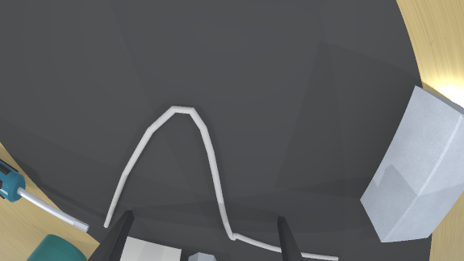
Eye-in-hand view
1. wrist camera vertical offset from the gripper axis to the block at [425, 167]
0.057 m up
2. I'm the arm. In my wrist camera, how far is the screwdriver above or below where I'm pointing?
0.024 m up
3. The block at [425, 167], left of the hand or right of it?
right
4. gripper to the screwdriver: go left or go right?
left
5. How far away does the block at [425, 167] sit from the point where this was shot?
0.082 m
